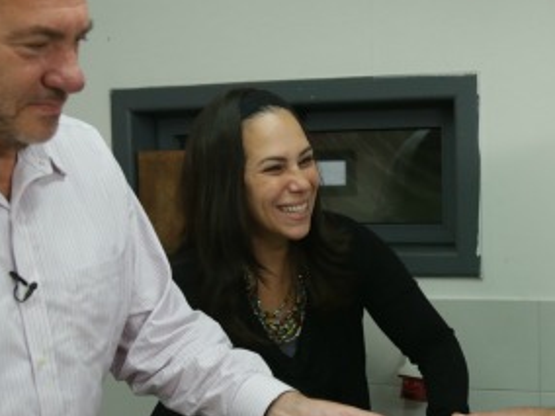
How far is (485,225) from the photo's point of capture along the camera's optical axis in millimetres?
2455

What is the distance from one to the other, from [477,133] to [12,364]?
1490 millimetres

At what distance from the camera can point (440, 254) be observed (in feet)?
8.29

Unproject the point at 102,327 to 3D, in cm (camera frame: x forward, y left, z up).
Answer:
(154, 29, -20)

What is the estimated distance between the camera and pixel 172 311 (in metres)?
1.76

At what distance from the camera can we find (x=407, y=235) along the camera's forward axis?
8.83 feet

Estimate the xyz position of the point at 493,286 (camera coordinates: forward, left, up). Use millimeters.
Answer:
(2461, -611, -221)

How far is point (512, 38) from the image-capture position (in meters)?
2.38

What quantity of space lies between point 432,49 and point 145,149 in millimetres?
978

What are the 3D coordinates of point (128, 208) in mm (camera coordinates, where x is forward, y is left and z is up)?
(1689, 267, -2)

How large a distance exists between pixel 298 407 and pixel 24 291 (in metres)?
0.54

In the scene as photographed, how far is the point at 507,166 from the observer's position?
242cm

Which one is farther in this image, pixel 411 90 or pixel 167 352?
pixel 411 90

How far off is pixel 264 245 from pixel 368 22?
32.2 inches

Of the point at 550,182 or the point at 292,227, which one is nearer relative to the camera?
the point at 292,227

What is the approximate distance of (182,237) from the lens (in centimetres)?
218

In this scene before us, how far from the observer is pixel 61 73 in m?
1.33

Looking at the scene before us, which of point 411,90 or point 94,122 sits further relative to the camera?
point 94,122

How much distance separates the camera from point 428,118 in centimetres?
261

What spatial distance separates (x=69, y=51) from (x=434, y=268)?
1450mm

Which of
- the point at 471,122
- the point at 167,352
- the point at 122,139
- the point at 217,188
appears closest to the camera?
the point at 167,352

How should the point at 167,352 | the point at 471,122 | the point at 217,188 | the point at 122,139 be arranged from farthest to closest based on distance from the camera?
the point at 122,139 > the point at 471,122 > the point at 217,188 > the point at 167,352

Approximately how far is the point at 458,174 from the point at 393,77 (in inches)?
13.2
